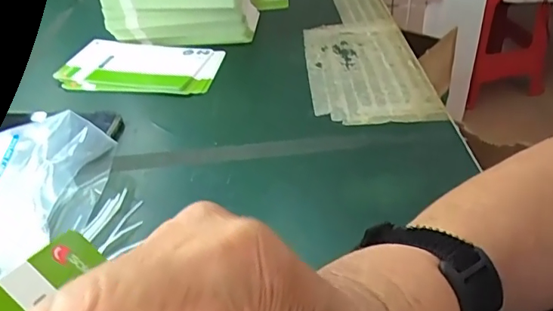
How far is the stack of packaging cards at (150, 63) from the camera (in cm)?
62.4
